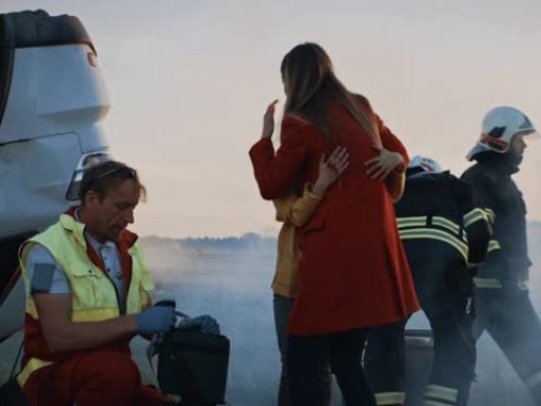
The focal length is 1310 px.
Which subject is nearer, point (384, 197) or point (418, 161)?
point (384, 197)

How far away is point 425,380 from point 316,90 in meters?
2.27

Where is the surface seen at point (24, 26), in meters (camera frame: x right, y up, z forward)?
(-1.06, 0.76, 5.66)

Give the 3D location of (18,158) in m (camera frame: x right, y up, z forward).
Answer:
(-1.06, 0.19, 5.52)

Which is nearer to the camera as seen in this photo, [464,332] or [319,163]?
[319,163]

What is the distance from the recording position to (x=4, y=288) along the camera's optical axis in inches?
219

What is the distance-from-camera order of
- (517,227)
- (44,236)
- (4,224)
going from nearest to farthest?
1. (44,236)
2. (4,224)
3. (517,227)

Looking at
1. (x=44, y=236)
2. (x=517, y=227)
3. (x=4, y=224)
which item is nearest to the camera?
(x=44, y=236)

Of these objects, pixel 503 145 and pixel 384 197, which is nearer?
pixel 384 197

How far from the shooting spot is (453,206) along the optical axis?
623 cm

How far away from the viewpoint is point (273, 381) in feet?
27.6

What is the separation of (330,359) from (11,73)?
1.83 metres

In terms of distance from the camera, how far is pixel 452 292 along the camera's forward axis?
629 cm

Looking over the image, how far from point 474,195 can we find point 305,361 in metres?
1.73

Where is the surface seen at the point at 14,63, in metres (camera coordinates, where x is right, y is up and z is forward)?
(-1.09, 0.59, 5.58)

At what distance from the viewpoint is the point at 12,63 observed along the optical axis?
5.58 m

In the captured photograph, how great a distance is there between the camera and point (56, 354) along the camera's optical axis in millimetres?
4285

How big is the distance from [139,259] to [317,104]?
3.21ft

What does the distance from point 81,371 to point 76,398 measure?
0.10 metres

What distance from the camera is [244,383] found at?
829 centimetres

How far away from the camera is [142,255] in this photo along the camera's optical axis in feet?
15.2

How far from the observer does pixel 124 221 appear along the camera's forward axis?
14.1 ft

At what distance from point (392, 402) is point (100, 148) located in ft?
5.60
